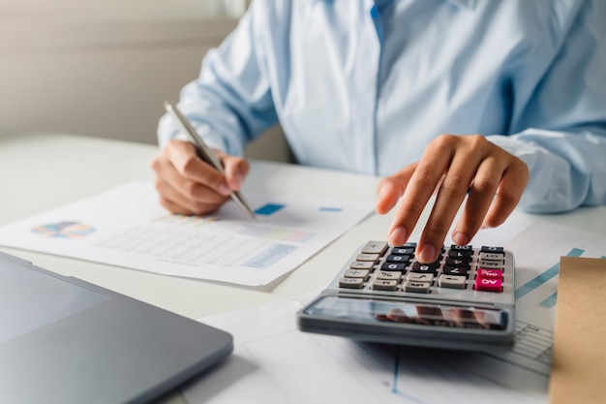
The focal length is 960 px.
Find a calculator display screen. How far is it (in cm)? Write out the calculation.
Location: (409, 312)
Endpoints: (310, 306), (505, 320)
Apparent size = sqrt((505 - 310)**2 + (320 - 306)**2) = 196 px
True size ~ 12.0 cm
Distance from the camera = focal length * true size / apparent size = 960 * 12.0 / 196 = 58.8 cm
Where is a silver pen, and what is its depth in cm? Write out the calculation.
Location: (205, 152)
Endpoints: (167, 102), (255, 218)
Apparent size = sqrt((255 - 167)**2 + (218 - 102)**2) = 146 px
True size ~ 14.3 cm
Distance from the camera = focal length * true size / apparent size = 960 * 14.3 / 146 = 94.0 cm
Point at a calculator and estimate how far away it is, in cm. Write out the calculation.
Location: (419, 297)
Endpoints: (297, 313), (512, 295)
Apparent size = sqrt((512 - 297)**2 + (313 - 295)**2) = 216 px
True size ~ 13.8 cm
Distance from the camera = focal length * true size / apparent size = 960 * 13.8 / 216 = 61.3 cm
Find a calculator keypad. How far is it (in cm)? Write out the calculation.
Location: (427, 276)
Endpoints: (342, 272), (512, 268)
Apparent size = sqrt((512 - 342)**2 + (272 - 268)**2) = 170 px
True size ~ 11.7 cm
Distance from the camera = focal length * true size / apparent size = 960 * 11.7 / 170 = 66.1 cm
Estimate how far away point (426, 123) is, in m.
1.08
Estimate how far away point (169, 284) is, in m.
0.72
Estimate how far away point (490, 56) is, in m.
1.01
